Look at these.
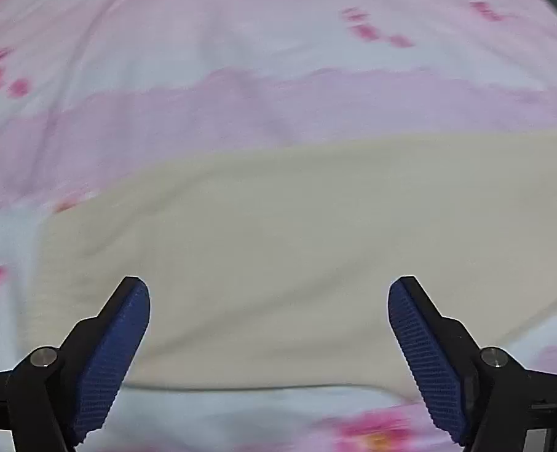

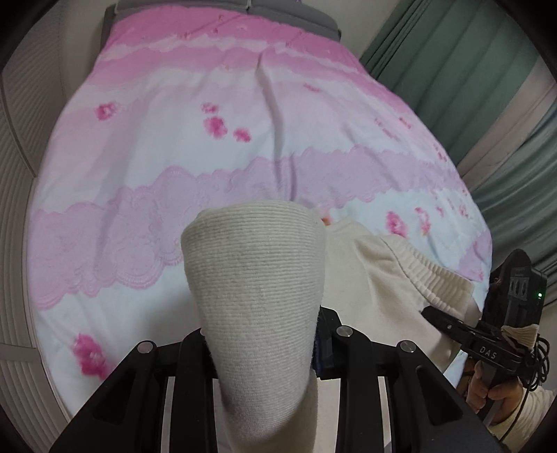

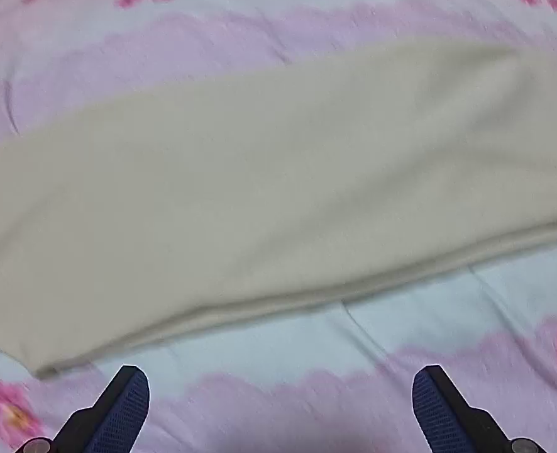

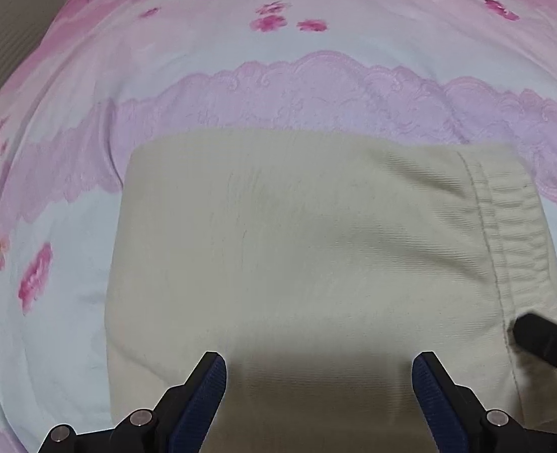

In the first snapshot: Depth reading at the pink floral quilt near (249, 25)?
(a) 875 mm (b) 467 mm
b
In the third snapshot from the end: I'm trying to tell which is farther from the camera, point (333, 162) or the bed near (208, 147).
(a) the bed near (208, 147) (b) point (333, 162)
b
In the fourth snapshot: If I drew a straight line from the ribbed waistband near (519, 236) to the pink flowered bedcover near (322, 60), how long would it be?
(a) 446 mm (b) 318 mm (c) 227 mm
c
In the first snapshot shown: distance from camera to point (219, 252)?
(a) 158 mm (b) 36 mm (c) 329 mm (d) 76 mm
c
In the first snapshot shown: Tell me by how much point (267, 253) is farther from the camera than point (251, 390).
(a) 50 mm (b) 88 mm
a
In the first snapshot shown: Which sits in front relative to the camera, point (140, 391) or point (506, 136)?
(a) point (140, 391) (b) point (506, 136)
a
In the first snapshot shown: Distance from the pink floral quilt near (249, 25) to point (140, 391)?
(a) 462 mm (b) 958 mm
a
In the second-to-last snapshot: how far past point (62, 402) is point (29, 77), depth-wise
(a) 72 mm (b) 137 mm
b
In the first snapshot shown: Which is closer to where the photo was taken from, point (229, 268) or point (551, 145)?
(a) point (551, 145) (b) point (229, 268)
b
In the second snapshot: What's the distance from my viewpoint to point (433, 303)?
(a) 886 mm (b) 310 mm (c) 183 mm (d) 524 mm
c
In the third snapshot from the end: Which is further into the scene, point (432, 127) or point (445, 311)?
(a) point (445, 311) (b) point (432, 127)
b
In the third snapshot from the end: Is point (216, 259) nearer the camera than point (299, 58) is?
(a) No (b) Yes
b
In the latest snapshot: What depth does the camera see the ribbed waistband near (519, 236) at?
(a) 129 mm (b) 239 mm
a
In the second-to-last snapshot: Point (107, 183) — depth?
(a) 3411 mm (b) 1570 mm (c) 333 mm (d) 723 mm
c
